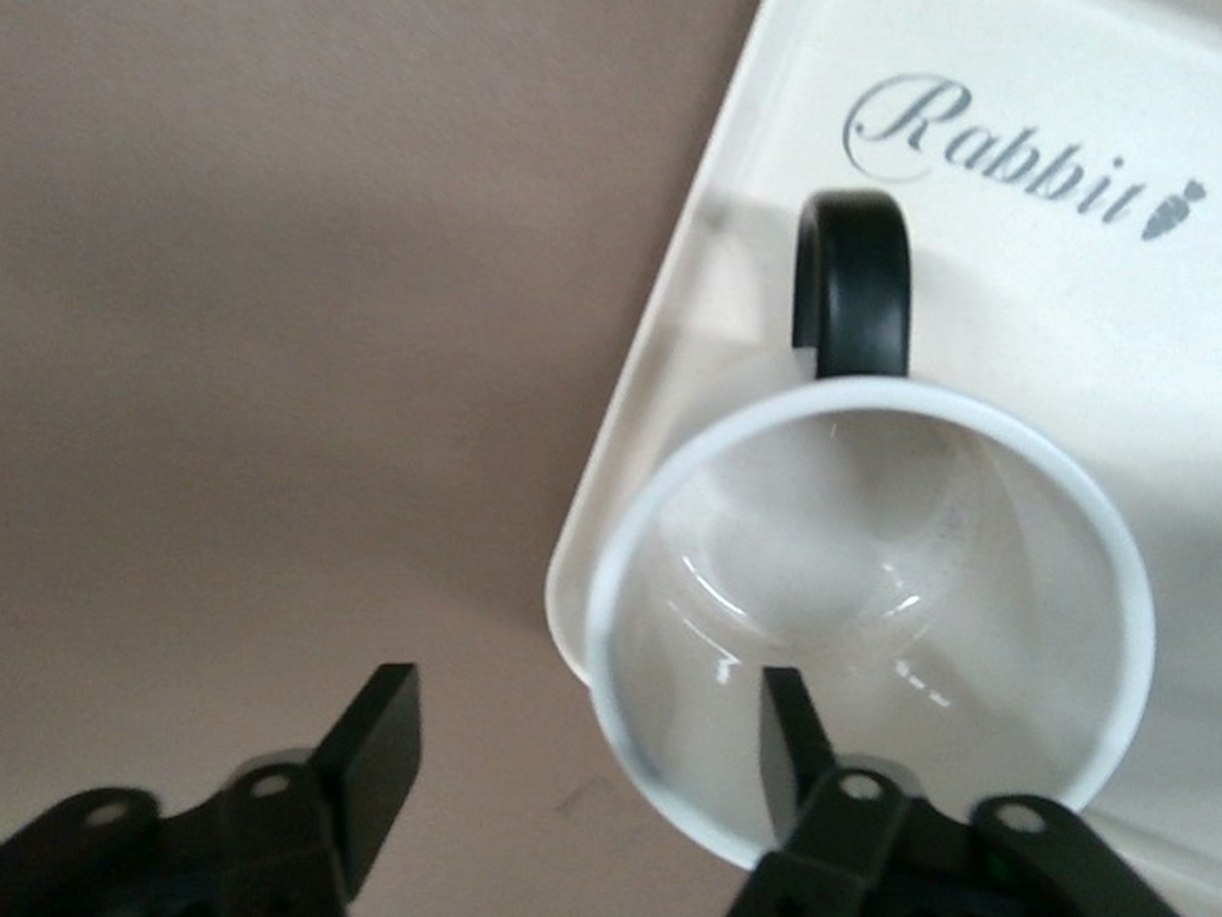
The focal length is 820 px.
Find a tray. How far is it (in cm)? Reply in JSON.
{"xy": [1075, 104], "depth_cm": 19.4}
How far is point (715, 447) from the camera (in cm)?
13.2
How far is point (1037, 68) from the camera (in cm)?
19.3
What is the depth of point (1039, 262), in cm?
20.3
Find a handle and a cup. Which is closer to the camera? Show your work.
Handle: at (854, 283), depth ≈ 13.9 cm
Cup: at (850, 521), depth ≈ 22.1 cm
Comparison: 13.9 < 22.1
Closer to the camera: handle
